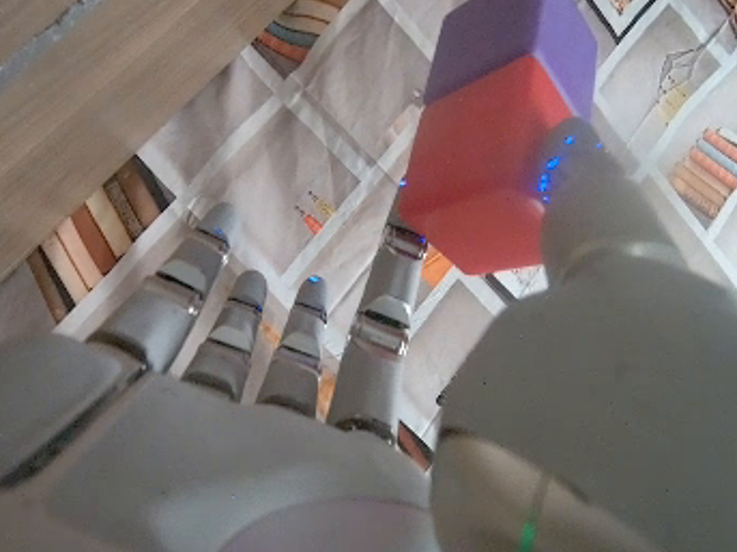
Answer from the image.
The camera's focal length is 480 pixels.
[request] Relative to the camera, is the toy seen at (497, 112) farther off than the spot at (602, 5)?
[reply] no
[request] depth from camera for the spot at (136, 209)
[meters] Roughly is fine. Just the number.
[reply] 0.54
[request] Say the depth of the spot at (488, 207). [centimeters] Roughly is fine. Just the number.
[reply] 13
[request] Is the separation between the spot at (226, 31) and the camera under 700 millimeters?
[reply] yes
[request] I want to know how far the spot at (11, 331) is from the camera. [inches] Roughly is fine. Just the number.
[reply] 19
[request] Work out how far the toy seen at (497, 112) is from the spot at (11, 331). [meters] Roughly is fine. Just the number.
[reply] 0.55
